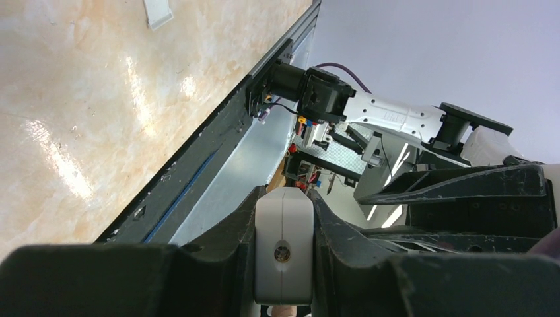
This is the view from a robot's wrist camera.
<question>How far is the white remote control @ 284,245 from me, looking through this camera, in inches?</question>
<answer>4</answer>
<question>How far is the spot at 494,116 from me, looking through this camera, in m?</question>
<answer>0.76</answer>
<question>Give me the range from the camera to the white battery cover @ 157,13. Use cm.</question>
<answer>22</answer>
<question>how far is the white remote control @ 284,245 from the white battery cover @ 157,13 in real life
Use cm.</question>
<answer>21</answer>
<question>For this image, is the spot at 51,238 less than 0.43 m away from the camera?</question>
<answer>Yes.</answer>
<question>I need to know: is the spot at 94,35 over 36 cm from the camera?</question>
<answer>No.</answer>
